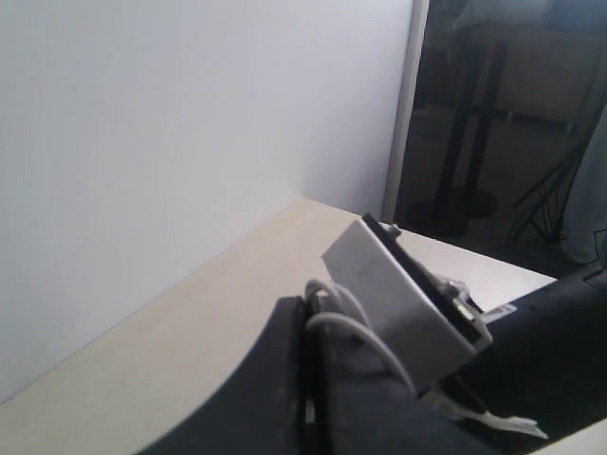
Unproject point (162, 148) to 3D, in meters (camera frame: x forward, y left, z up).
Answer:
(0.642, 0.191, 0.080)

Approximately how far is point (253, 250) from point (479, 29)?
2560 mm

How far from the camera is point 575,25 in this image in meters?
2.776

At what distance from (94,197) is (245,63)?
0.321 m

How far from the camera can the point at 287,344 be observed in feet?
0.296

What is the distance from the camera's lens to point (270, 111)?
2.768 feet

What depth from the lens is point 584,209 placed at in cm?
198.1

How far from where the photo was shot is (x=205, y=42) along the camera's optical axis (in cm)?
65.4

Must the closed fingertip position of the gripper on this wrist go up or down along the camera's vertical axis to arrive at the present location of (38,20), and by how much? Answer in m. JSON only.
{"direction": "up", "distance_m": 0.211}

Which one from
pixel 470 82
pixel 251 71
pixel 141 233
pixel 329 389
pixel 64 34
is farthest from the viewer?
pixel 470 82

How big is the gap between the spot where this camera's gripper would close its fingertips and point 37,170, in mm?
475

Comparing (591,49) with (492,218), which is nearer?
(492,218)

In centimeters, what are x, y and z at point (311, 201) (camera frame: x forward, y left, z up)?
(102.7, -2.1, 1.1)

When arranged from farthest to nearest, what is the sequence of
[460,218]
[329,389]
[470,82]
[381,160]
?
[460,218], [470,82], [381,160], [329,389]

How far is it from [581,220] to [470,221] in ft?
1.877

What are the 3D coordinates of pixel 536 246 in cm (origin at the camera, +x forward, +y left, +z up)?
(226.3, -112.7, -19.5)

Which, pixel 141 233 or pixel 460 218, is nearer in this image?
pixel 141 233

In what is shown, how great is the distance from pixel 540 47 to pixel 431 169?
3.734 ft

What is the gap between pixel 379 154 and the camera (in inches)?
55.88

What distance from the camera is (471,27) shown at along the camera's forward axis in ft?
9.127

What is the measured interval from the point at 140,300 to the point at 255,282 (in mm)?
177

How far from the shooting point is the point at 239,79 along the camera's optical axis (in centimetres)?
74.1

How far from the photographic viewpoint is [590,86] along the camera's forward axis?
3.226m

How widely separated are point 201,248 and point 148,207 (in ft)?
0.511

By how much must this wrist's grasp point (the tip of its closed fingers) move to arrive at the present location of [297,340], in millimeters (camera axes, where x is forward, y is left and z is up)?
(-27, 3, 5)

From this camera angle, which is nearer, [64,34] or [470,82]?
[64,34]

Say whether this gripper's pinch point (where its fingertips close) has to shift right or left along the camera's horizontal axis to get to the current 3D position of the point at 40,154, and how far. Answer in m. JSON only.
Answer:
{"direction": "left", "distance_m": 0.276}
